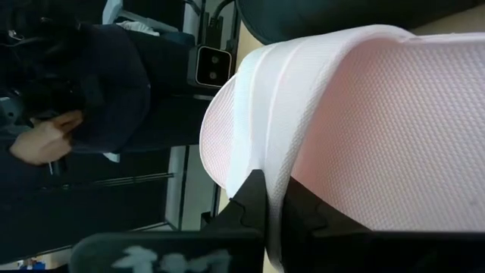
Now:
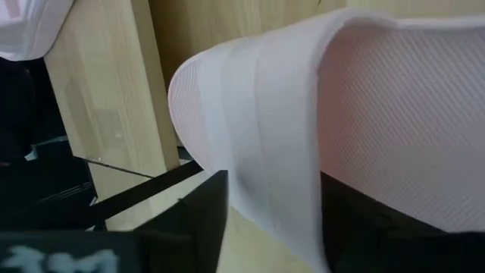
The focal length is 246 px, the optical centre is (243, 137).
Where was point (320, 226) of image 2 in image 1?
on the gripper
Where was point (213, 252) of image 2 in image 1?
on the gripper
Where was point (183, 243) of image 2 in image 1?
on the gripper
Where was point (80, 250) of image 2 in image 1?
on the gripper
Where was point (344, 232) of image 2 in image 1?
on the gripper
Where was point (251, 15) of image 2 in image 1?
out of view
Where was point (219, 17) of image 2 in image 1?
out of view
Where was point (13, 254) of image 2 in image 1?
on the gripper
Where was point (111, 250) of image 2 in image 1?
on the gripper
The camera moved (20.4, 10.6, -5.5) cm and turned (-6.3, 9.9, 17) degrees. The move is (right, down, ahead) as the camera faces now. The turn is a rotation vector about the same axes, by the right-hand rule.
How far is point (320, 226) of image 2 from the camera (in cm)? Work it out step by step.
Match in image 1: it moves with the camera, so can't triangulate
Depth by eye ≈ 8.4 cm
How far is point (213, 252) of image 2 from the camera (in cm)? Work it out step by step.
Match in image 1: it moves with the camera, so can't triangulate
Depth by eye ≈ 7.8 cm
